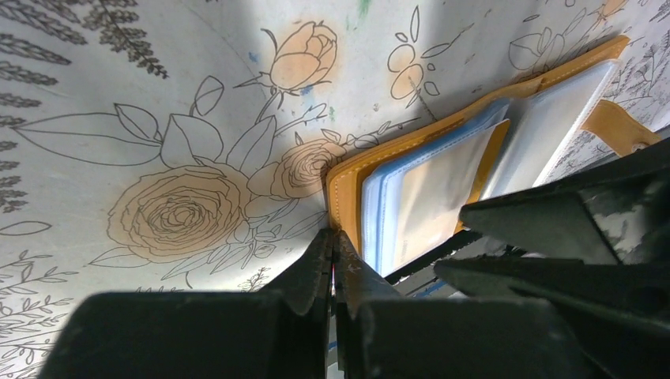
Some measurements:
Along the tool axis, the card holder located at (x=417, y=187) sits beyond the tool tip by 0.9 cm.
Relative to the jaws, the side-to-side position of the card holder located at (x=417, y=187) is 3.5 cm right.
